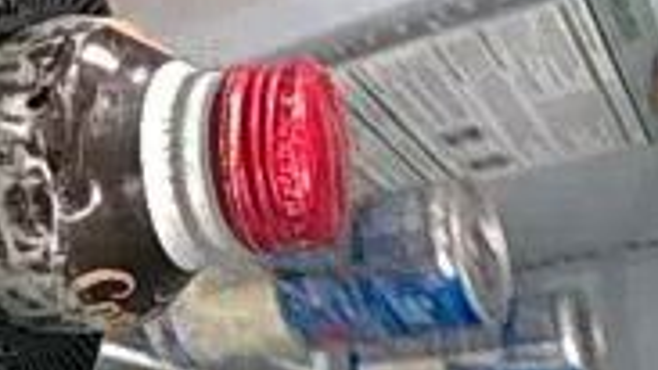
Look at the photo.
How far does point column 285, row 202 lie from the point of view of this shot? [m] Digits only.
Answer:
0.123
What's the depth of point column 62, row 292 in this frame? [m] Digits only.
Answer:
0.133
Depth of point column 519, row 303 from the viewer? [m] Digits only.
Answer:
0.389
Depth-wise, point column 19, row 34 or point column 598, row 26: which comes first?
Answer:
point column 19, row 34
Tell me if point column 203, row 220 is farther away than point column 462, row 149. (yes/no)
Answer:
No
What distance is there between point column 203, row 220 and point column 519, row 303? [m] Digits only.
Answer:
0.290
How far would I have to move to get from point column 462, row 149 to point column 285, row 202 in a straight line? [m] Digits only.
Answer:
0.283
